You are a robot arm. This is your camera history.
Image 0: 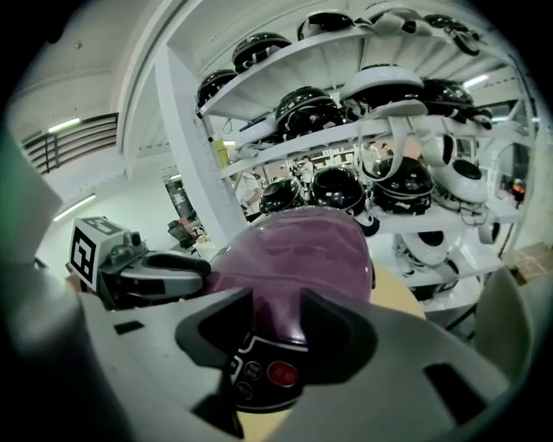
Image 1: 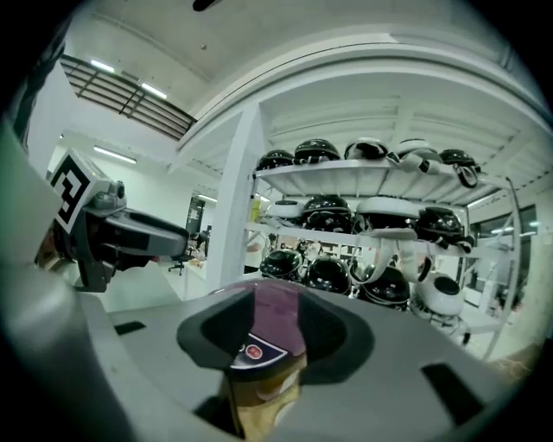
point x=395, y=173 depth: 1.9 feet
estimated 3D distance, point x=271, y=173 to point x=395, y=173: 2.7 feet
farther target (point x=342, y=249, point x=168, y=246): point x=342, y=249
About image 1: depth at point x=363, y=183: 2.7 feet
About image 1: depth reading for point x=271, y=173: 3.0 feet
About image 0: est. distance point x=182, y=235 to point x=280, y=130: 11.3 feet
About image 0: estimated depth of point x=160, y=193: 9.9 feet
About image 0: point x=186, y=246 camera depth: 9.7 feet
